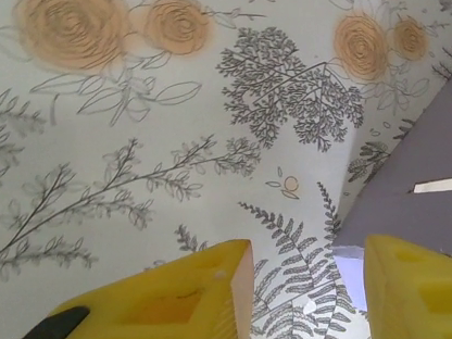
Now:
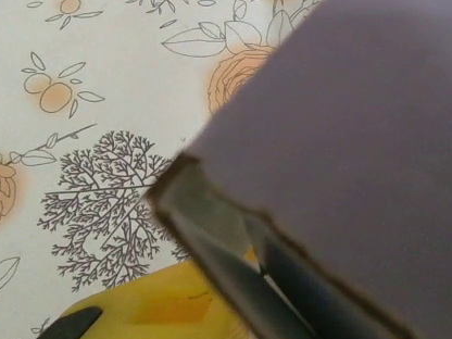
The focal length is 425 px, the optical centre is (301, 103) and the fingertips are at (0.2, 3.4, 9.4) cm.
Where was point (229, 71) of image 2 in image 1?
[350, 25]
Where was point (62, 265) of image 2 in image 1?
[227, 103]
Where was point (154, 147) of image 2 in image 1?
[298, 52]
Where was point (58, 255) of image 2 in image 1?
[225, 95]
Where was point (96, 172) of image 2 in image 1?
[259, 50]
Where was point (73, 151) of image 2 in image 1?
[248, 28]
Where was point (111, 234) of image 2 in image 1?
[261, 97]
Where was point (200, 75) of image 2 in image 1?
[334, 18]
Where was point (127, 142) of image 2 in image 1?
[282, 40]
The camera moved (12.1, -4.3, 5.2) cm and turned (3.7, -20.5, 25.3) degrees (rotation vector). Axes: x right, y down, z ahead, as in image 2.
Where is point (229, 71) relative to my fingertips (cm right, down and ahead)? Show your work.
Match in image 1: (350, 25)
Lens distortion: small
Without the rotation = (350, 25) rotated by (-3.7, 20.5, -25.3) degrees = (474, -3)
Shift in x = 474 - 229 = 245 px
Pixels from centre = 474 - 301 = 173 px
Depth = (focal length · move right - pixels from centre · move ahead) / shift = (425 · 12.1 - 173 · 5.2) / 245 = (5142.5 - 899.6) / 245 = 4242.9 / 245 = 17.3 cm
Right of the camera = (x - centre x) · depth / focal length = (229 - 301) · 17.3 / 425 = -2.9 cm
Down from the camera = (y - centre y) · depth / focal length = (71 - 103) · 17.3 / 425 = -1.3 cm
From the fingertips = (right, down, depth) - fingertips = (-2.9, -1.3, 17.3) - (0.2, 3.4, 9.4) = (-3.1, -4.7, 7.9) cm
Would the fingertips close on that exact spot? no
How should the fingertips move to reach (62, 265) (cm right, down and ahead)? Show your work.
Match in image 1: (227, 103)
Lens distortion: small
Without the rotation = (227, 103) rotated by (-3.7, 20.5, -25.3) degrees = (389, 128)
Shift in x = 389 - 62 = 327 px
Pixels from centre = 389 - 301 = 88 px
Depth = (focal length · move right - pixels from centre · move ahead) / shift = (425 · 12.1 - 88 · 5.2) / 327 = (5142.5 - 457.6) / 327 = 4684.9 / 327 = 14.3 cm
Right of the camera ≈ -8.2 cm
Down from the camera ≈ 5.5 cm
From the fingertips = (right, down, depth) - fingertips = (-8.2, 5.5, 14.3) - (0.2, 3.4, 9.4) = (-8.4, 2.1, 4.9) cm
Would the fingertips close on that exact spot? no
